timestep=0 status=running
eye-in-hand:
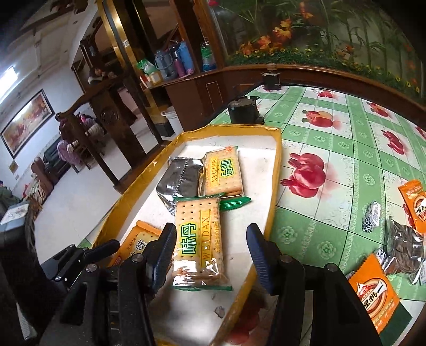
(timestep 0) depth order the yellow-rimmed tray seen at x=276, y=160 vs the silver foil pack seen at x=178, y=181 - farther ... silver foil pack
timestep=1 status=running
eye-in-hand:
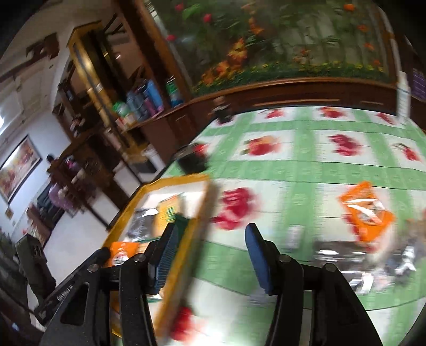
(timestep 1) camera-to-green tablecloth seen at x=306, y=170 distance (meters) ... 0.263
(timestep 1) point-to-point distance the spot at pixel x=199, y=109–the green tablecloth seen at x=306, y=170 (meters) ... 1.299
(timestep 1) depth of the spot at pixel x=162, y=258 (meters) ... 0.081
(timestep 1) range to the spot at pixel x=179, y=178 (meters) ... 0.317
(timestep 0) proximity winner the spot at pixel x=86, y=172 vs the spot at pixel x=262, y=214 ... spot at pixel x=262, y=214
